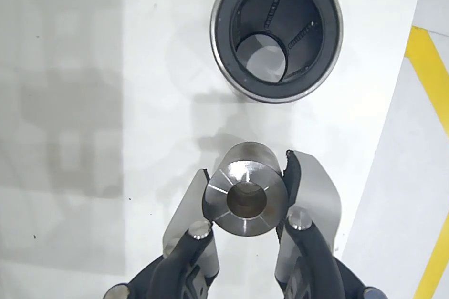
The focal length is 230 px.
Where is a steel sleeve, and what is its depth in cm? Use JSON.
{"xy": [246, 201], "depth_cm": 10.0}
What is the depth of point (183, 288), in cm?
7.2
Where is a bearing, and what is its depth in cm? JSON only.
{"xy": [274, 93], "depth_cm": 9.1}
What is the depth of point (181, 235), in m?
0.089
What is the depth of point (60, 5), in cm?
13.4
